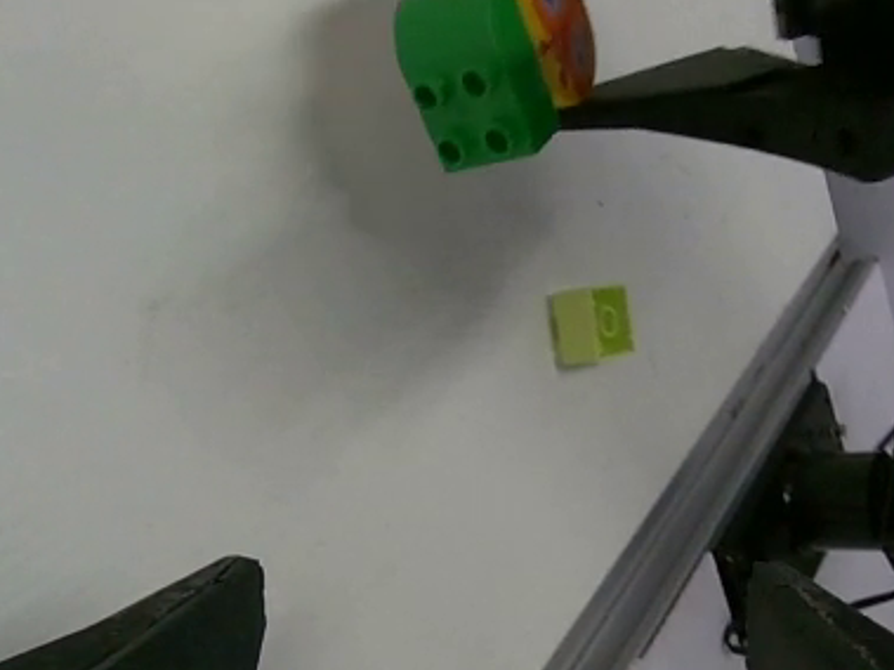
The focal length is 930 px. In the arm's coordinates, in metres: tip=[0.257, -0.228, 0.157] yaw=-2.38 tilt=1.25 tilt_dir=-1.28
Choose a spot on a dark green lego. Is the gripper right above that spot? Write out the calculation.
Dark green lego: pixel (465, 50)
Going straight down, the gripper lands at: (58, 580)
Error right in the picture ~ 0.053 m
Error up in the picture ~ 0.138 m
Picture right, in the arm's axes = (cos(yaw), sin(yaw)) = (cos(-2.38), sin(-2.38)) = (-0.724, -0.690)
Picture up, in the arm's axes = (-sin(yaw), cos(yaw)) = (0.690, -0.724)
Move = error right * picture right + error up * picture up = 0.053 * (-0.724, -0.690) + 0.138 * (0.690, -0.724) = (0.057, -0.136) m
New position = tip + move = (0.257, -0.228) + (0.057, -0.136) = (0.314, -0.364) m
Length of the move = sqrt(0.057**2 + (-0.136)**2) = 0.147 m
Lined up (within 0.02 m)? 0.147 >= 0.02, so no
